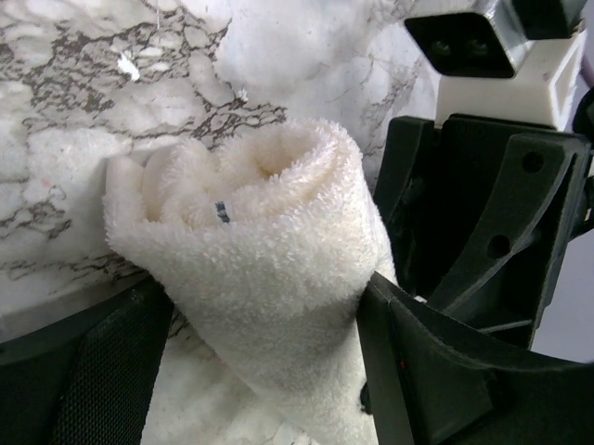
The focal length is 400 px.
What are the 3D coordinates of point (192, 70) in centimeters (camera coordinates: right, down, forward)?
(-4.2, -6.0, 15.8)

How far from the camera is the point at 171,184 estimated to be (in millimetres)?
125

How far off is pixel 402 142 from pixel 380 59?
12.1cm

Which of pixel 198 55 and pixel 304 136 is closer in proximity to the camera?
pixel 304 136

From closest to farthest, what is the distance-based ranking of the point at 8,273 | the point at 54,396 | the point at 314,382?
1. the point at 54,396
2. the point at 8,273
3. the point at 314,382

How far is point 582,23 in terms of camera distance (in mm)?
162

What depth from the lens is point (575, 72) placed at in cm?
16.6

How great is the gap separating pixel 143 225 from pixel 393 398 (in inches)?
3.24

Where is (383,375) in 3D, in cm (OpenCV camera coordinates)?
(2.4, 4.2, 11.1)

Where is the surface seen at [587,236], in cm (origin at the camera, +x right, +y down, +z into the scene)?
(45.8, 2.3, 64.8)

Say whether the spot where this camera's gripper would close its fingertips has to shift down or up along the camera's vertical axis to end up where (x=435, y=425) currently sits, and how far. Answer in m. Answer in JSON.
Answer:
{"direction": "down", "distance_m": 0.018}

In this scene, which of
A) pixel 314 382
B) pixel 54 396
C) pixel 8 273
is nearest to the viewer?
pixel 54 396

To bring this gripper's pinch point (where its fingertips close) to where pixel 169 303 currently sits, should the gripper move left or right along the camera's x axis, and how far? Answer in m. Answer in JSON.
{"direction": "left", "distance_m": 0.032}

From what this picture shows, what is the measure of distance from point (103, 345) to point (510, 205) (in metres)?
0.145

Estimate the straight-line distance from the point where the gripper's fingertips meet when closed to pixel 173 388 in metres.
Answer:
0.056

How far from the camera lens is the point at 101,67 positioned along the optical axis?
12.9 centimetres

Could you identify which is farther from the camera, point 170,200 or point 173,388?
point 173,388

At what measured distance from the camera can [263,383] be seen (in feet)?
0.475

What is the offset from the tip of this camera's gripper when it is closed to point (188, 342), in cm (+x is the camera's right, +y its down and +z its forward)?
(-3.0, 2.8, 1.0)

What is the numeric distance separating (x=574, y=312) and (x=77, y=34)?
80.8 cm

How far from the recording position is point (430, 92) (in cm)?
36.3

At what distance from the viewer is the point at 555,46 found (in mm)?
162

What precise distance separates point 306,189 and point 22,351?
0.076m

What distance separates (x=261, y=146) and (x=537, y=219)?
4.12 inches

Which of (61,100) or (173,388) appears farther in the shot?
(173,388)

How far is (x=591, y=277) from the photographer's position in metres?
0.659

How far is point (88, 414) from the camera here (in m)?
0.081
